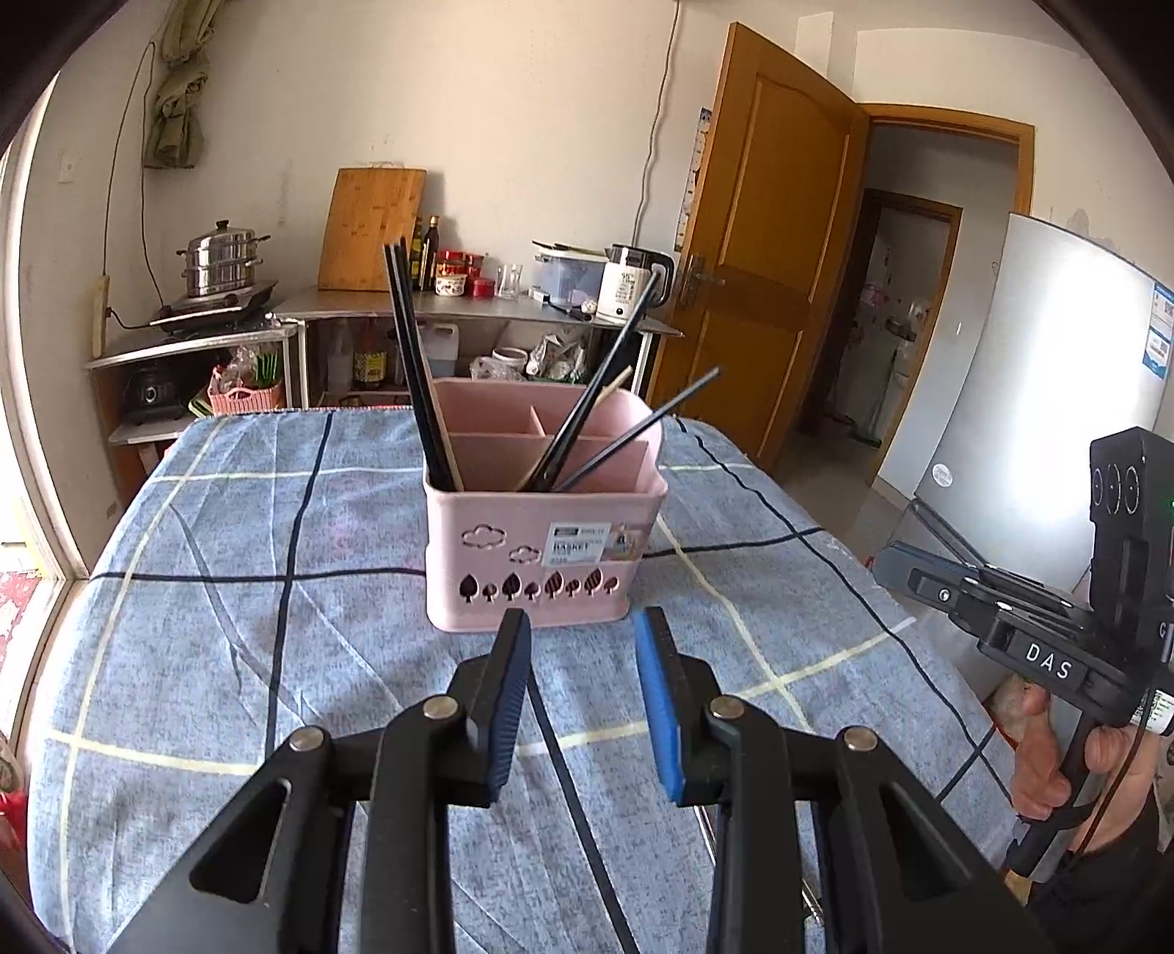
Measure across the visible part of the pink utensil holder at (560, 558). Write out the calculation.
Actual size ~ 13.7 cm
Edge pixels: (427, 505), (660, 505)
Size in pixels = 660 - 427 = 233 px
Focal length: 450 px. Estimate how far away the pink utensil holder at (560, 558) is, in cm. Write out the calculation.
Distance from the camera = focal length * actual size / size in pixels = 450 * 13.7 / 233 = 26.5 cm
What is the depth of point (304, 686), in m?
0.216
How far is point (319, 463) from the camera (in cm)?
41.3
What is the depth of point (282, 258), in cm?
111.0
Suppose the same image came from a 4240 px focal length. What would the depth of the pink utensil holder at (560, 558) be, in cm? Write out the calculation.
Distance from the camera = focal length * actual size / size in pixels = 4240 * 13.7 / 233 = 249.3 cm
